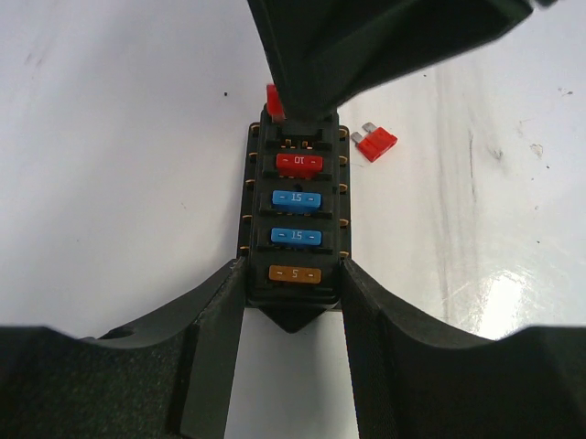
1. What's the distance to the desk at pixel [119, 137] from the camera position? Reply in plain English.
The estimated depth of the desk at pixel [119, 137] from the camera is 19 cm.
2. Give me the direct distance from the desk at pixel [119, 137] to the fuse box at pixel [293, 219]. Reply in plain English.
The fuse box at pixel [293, 219] lies at a distance from the desk at pixel [119, 137] of about 11 cm.
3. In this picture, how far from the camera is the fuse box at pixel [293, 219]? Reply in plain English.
Looking through the camera, the fuse box at pixel [293, 219] is about 15 cm away.
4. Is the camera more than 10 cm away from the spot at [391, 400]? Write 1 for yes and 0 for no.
0
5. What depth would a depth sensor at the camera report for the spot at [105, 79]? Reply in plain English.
The camera is separated from the spot at [105, 79] by 20 cm.
